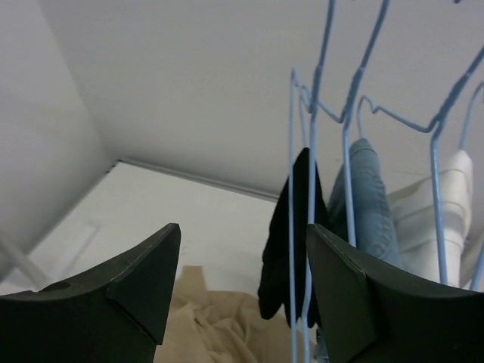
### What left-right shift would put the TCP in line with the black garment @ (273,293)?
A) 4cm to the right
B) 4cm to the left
A

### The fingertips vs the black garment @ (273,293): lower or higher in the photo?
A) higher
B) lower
A

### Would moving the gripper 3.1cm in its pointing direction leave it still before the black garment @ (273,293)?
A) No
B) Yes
B

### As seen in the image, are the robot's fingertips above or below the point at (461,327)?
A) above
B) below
A

